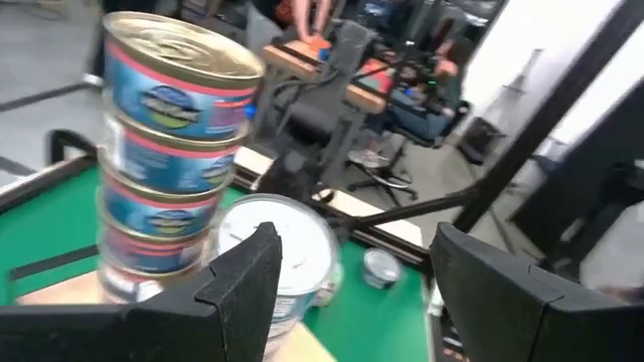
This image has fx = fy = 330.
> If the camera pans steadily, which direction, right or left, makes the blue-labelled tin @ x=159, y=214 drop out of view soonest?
right
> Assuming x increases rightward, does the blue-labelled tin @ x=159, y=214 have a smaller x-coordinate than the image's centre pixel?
yes
